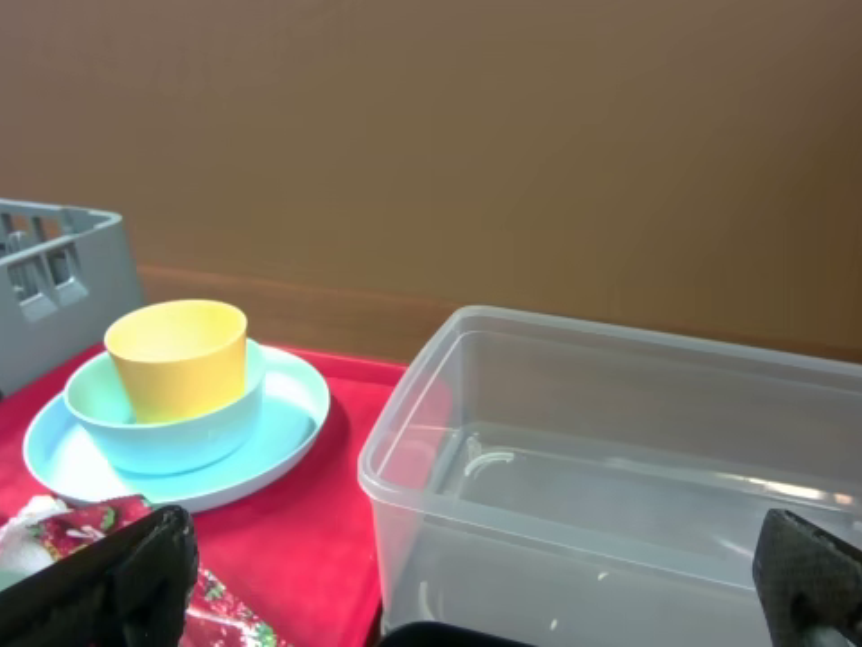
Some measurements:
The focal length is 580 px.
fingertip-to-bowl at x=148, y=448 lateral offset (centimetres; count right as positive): -18.5
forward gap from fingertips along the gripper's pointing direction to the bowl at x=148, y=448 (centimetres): 19.2
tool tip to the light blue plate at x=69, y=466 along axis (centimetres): 20.9
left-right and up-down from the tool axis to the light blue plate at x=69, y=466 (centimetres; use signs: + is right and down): [-24.9, 15.5]
